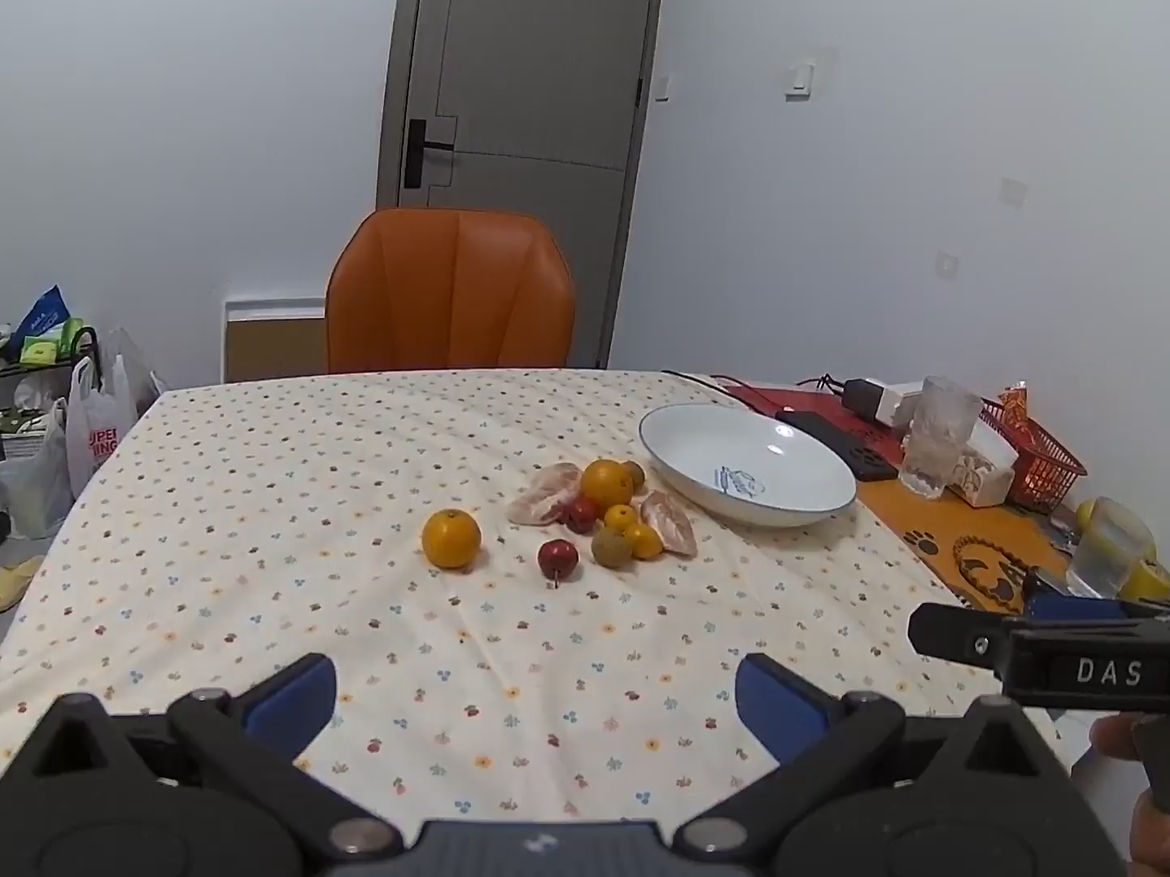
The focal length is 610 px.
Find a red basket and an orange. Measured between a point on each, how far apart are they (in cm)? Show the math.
Red basket: at (1045, 465), depth ≈ 58.1 cm
Orange: at (453, 538), depth ≈ 38.7 cm
Difference in the image plane ≈ 71.9 cm
Depth difference = 58.1 - 38.7 = 19.4 cm
Straight-line distance = √(difference in the image plane² + depth difference²) = √(71.9² + 19.4²) = 74.5 cm
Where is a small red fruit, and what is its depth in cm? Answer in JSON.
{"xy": [556, 556], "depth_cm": 39.5}
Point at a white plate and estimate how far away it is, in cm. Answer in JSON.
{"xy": [742, 465], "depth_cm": 57.3}
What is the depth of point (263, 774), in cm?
6.9
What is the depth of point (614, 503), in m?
0.459
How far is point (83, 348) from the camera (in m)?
1.528
